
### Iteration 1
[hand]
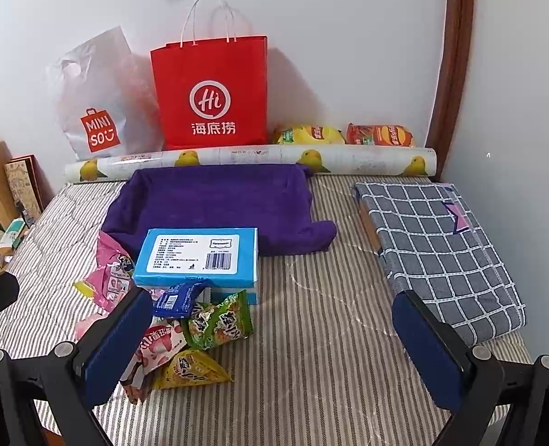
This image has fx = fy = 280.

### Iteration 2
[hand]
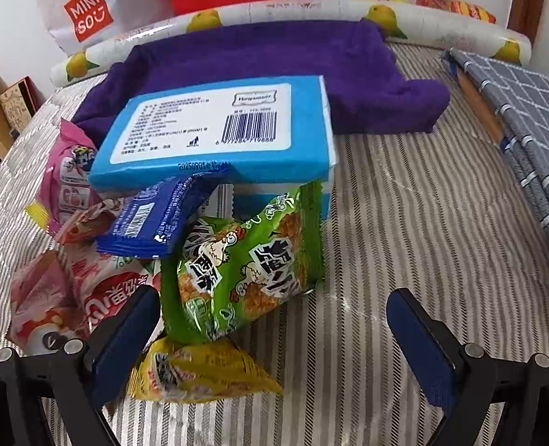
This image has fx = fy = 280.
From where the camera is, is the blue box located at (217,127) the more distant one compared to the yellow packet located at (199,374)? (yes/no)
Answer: Yes.
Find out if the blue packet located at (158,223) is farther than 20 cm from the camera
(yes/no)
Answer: No.
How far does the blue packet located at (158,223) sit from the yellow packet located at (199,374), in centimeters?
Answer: Around 6.4 cm.
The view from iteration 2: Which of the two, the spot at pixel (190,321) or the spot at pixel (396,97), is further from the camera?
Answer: The spot at pixel (396,97) is farther.
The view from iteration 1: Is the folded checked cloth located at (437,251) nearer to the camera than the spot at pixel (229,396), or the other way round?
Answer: It's the spot at pixel (229,396).
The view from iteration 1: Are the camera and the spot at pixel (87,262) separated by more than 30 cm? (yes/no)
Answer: Yes.
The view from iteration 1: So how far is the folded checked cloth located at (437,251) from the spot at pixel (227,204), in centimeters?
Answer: Around 37.0 cm.
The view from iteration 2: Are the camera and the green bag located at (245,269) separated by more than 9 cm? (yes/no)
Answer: Yes.
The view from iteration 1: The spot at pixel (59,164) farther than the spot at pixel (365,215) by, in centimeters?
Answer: It's 22.9 cm deeper.
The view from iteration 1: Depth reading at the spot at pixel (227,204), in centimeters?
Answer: It's 50.5 cm away.
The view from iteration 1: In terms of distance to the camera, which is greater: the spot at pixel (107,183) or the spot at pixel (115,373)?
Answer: the spot at pixel (107,183)
